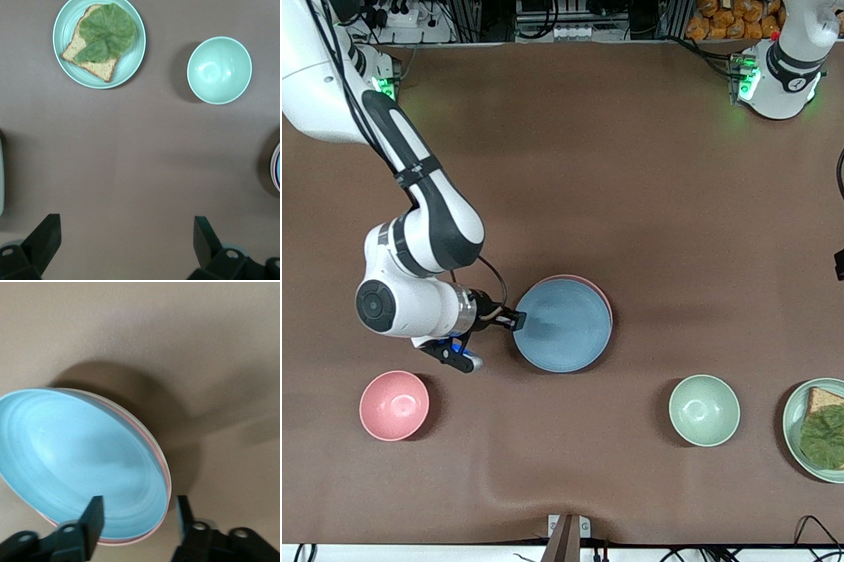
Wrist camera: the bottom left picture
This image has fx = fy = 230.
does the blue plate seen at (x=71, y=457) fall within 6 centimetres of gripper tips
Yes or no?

No.

